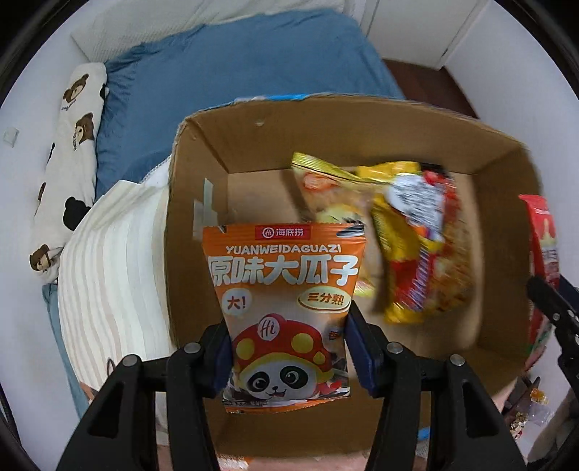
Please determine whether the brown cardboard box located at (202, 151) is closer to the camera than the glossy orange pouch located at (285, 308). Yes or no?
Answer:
no
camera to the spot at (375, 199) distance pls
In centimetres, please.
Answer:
about 20.8cm
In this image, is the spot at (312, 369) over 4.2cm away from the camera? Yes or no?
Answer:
yes
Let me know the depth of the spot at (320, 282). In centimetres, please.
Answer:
about 9.4cm
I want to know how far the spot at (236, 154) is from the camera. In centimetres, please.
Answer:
about 19.2cm
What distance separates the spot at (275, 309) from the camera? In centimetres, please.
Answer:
about 9.4cm
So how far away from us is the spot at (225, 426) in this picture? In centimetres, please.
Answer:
about 14.4cm
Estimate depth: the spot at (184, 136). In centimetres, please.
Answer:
about 13.1cm
